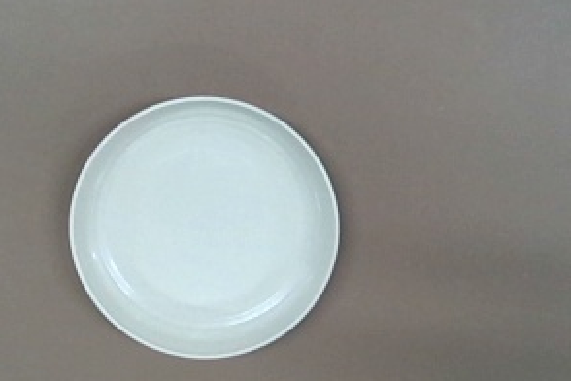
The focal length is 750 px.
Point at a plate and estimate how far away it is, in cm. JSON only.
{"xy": [202, 226], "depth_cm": 57.1}
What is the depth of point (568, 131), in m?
0.563
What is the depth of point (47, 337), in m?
0.598
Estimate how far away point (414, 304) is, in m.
0.589
